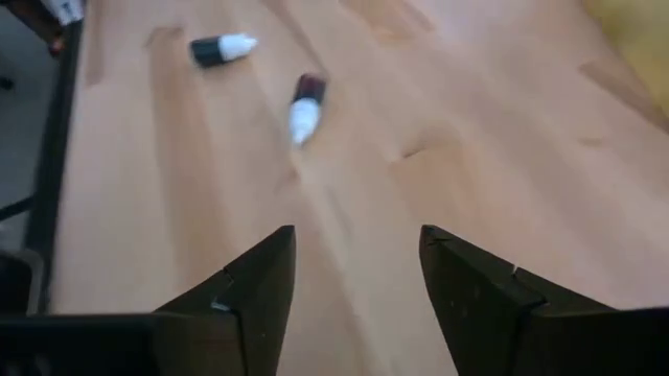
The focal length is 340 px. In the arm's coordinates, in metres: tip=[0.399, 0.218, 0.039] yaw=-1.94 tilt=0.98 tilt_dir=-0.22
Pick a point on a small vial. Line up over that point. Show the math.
Small vial: at (216, 50)
Going straight down, the gripper lands at: (381, 289)
Offset right in the image: about -0.104 m
Offset up in the image: about 0.177 m
Image right, in the arm's axes = (cos(yaw), sin(yaw)) = (cos(-1.94), sin(-1.94)) = (-0.361, -0.933)
Image up, in the arm's axes = (-sin(yaw), cos(yaw)) = (0.933, -0.361)
Move = offset right * image right + offset up * image up = -0.104 * (-0.361, -0.933) + 0.177 * (0.933, -0.361) = (0.203, 0.033) m
Goal = tip + move = (0.399, 0.218) + (0.203, 0.033) = (0.602, 0.251) m
Length of the move = sqrt(0.203^2 + 0.033^2) = 0.206 m
Lined up to begin with (within 0.02 m)? 0.206 >= 0.02, so no
